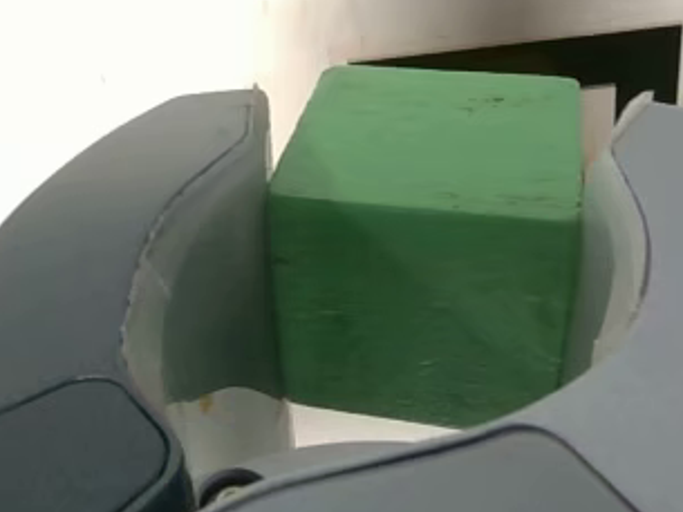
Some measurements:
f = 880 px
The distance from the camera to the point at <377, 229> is 111 mm.
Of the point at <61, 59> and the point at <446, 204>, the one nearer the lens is the point at <446, 204>.
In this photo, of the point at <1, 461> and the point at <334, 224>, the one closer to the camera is the point at <1, 461>.
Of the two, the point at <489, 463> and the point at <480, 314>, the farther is the point at <480, 314>.
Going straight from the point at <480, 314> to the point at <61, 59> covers 201 mm.
